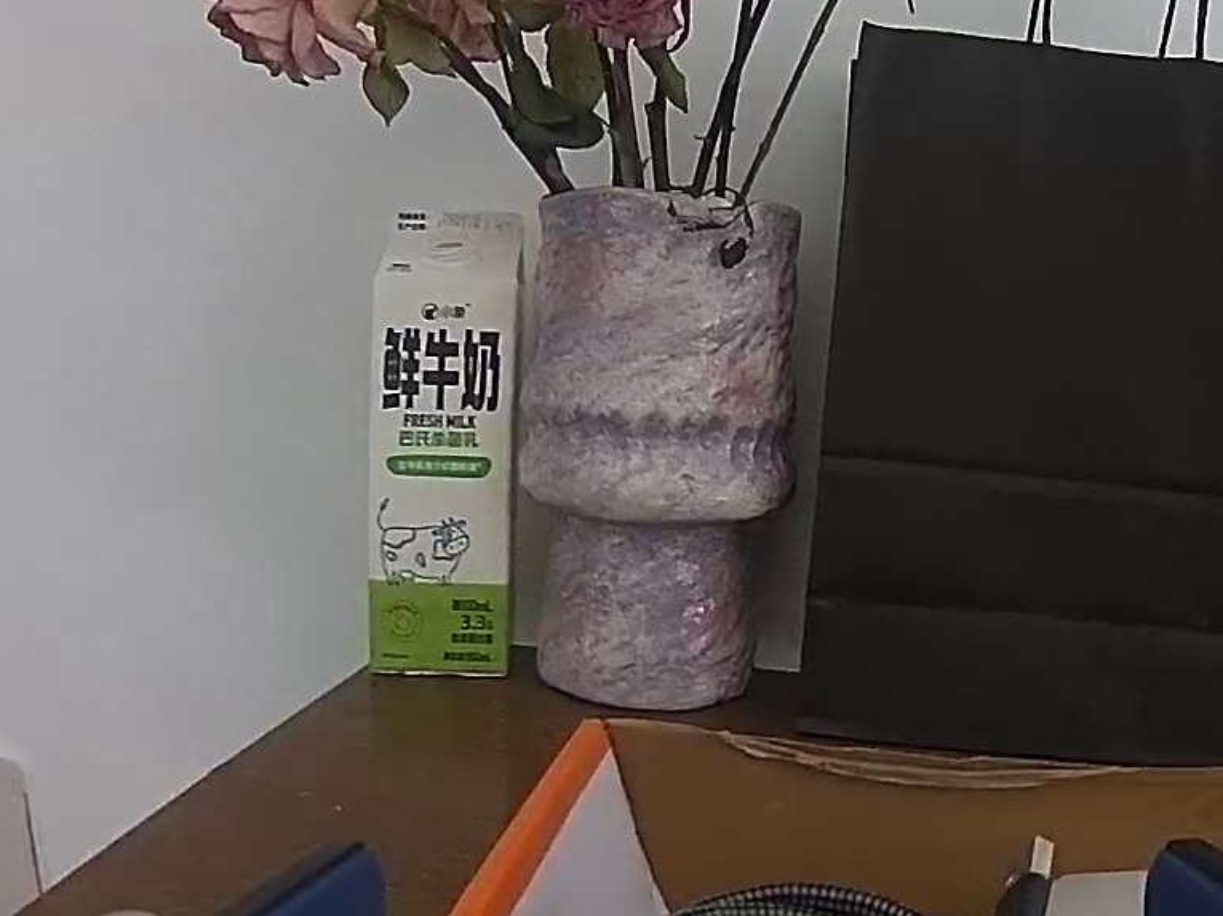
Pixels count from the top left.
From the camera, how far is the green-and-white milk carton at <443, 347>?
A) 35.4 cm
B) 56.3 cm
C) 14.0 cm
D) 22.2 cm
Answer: B
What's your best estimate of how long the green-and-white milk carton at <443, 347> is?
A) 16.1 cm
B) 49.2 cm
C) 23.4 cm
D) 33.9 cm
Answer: C
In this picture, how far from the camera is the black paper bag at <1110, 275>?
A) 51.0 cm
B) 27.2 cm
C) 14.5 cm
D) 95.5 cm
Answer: A
